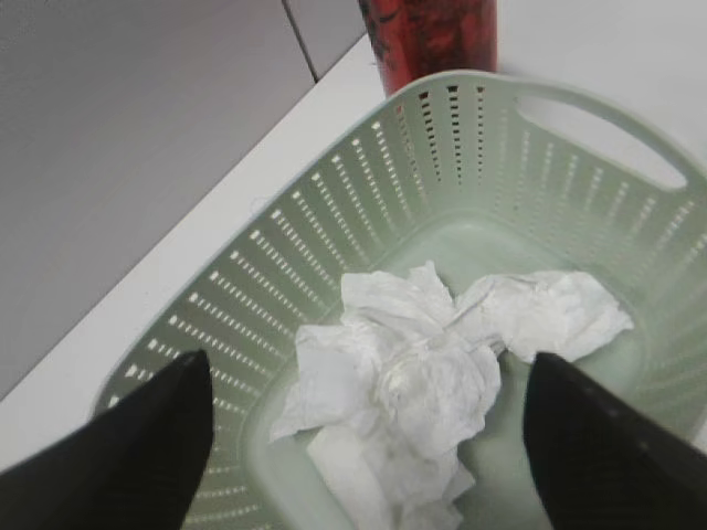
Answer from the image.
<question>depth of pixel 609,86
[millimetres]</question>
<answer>399 millimeters</answer>
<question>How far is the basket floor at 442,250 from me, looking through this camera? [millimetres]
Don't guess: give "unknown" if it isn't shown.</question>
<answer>375 millimeters</answer>
